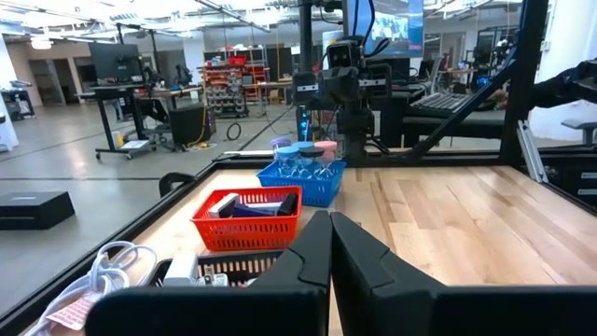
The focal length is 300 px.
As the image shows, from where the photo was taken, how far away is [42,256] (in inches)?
67.17

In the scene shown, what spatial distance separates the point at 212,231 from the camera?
0.413m

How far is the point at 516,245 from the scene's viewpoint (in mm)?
388

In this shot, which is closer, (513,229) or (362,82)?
(513,229)

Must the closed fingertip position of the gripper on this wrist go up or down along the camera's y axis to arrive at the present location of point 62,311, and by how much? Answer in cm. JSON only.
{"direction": "down", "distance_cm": 12.0}

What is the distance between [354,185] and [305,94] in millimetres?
206

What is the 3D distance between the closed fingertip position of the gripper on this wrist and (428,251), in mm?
332

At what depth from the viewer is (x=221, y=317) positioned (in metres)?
0.035

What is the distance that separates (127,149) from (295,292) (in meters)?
3.701

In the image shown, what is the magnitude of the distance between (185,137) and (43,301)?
10.876 ft

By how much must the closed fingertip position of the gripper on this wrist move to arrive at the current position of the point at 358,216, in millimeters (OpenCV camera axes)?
(84, 55, 384)

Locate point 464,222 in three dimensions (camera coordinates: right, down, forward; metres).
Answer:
(0.245, 0.078, 0.452)

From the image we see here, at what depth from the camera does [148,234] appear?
0.470m

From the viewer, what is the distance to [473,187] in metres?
0.570

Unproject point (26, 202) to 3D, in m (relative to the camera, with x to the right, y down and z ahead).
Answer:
(-1.891, 0.217, 2.058)

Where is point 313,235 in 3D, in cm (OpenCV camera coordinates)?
(0.4, 1.8, 8.4)

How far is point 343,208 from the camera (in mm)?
522

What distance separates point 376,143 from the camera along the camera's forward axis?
73.4cm

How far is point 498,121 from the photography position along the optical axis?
0.821 metres

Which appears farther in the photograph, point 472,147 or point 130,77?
point 130,77

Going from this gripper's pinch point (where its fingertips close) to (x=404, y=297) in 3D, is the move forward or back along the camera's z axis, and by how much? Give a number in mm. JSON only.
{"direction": "back", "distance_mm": 62}

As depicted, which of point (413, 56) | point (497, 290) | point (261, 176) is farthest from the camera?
point (413, 56)

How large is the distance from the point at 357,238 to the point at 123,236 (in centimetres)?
46.8

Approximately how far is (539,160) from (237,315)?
2.428 ft

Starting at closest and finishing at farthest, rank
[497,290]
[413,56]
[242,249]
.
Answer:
1. [497,290]
2. [242,249]
3. [413,56]

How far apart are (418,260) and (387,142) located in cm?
66.6
